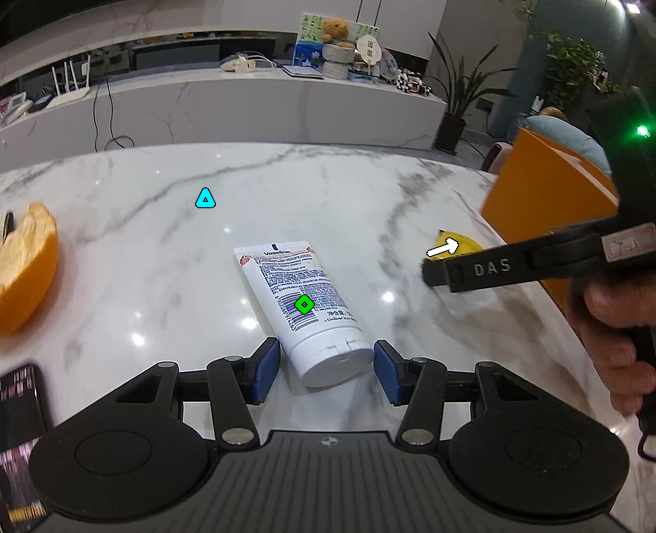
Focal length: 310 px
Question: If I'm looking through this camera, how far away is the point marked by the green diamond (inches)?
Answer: 6.2 in

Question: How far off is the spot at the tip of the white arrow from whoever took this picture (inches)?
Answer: 9.6 in

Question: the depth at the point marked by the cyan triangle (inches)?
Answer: 10.1 in

